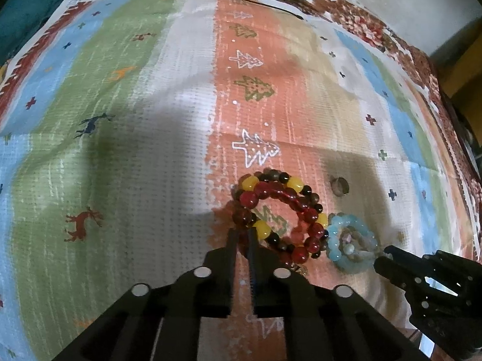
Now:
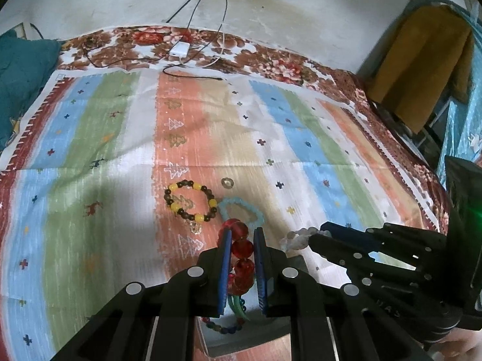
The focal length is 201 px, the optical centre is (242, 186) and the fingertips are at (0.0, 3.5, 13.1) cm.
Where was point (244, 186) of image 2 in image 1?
[359, 193]
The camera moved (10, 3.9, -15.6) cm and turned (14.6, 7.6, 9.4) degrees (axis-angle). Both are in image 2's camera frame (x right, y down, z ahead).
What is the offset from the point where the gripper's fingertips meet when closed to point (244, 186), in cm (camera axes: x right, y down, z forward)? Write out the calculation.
In image 1: (359, 193)
Lens distortion: too large to triangulate
Estimated depth ~ 35.7 cm
Right of the camera = (x - centre x) * depth / focal length = (244 - 242) * 35.7 / 201 = 0.4 cm
Down from the camera = (y - centre y) * depth / focal length = (186 - 186) * 35.7 / 201 = 0.0 cm
From the fingertips = (right, down, depth) - fingertips = (0.4, 0.0, 35.7) - (0.0, 3.5, 13.1) = (0.4, -3.5, 22.6) cm
Would closing now pinch that exact spot? no
